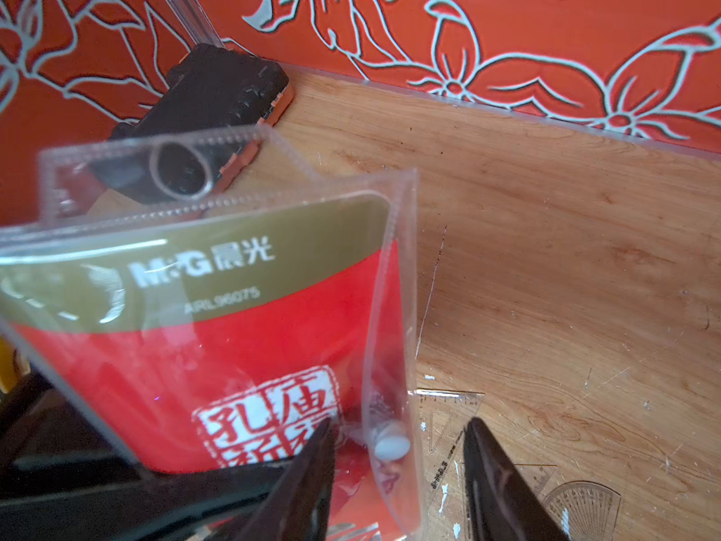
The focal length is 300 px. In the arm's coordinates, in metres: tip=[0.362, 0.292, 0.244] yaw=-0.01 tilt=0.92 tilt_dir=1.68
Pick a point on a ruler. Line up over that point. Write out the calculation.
Ruler: pixel (448, 408)
Spot straight below the gripper: (437, 427)
Error right in the picture ≈ 0.012 m
Error up in the picture ≈ 0.016 m
Picture right, in the arm's axes = (cos(yaw), sin(yaw)) = (cos(-0.01), sin(-0.01)) = (1.000, -0.010)
Picture up, in the arm's axes = (-sin(yaw), cos(yaw)) = (0.010, 1.000)
Move = error right × picture right + error up × picture up = 0.012 × (1.000, -0.010) + 0.016 × (0.010, 1.000) = (0.012, 0.016) m
Goal = tip + move = (0.362, 0.292) + (0.012, 0.016) = (0.374, 0.308) m
Distance to move = √(0.012² + 0.016²) = 0.02000 m
Lined up already (within 0.02 m)? 0.02000 ≥ 0.02, so no
